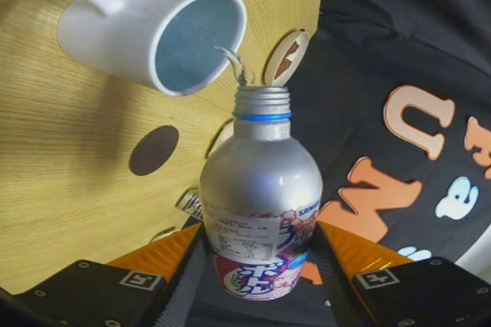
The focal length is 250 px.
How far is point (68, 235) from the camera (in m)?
0.194
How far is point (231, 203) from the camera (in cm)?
10.8
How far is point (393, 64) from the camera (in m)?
0.691
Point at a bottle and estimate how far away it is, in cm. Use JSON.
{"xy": [261, 184], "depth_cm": 10.5}
